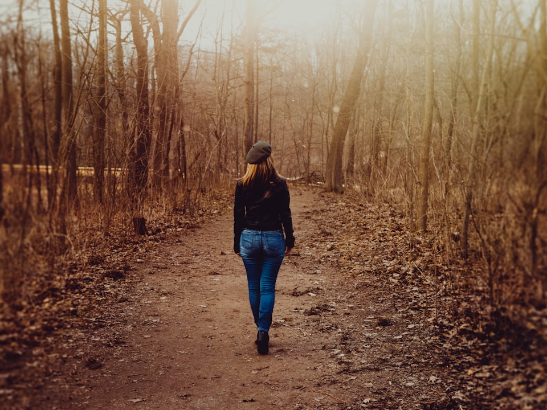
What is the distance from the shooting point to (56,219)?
4.24 meters

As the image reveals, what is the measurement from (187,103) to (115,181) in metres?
4.75

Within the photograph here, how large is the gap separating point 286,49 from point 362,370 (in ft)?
91.5

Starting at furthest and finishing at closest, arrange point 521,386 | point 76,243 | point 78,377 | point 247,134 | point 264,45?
point 264,45 → point 247,134 → point 76,243 → point 78,377 → point 521,386

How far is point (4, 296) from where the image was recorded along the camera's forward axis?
2931 mm

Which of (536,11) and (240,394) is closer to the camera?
(536,11)

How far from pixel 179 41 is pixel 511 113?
12.4 meters

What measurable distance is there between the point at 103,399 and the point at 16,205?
6.09 feet

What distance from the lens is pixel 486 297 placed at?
4057 mm

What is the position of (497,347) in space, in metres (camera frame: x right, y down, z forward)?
(1.84, 1.17, 3.75)

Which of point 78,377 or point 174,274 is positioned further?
point 174,274

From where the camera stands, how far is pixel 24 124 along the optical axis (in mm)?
3470

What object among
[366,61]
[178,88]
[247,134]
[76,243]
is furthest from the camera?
[247,134]

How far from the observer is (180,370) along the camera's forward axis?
4659 millimetres

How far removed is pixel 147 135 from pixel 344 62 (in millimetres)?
19728

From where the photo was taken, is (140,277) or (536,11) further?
(140,277)

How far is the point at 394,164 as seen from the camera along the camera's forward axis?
13567 millimetres

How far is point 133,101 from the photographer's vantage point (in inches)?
394

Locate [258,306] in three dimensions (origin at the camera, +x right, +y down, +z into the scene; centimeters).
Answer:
(-16, 115, 516)

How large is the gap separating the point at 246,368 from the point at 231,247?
234 inches

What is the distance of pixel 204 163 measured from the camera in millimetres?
15966

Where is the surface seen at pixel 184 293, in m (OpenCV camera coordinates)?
(-1.41, 1.40, 7.20)

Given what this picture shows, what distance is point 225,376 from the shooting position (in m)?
4.55
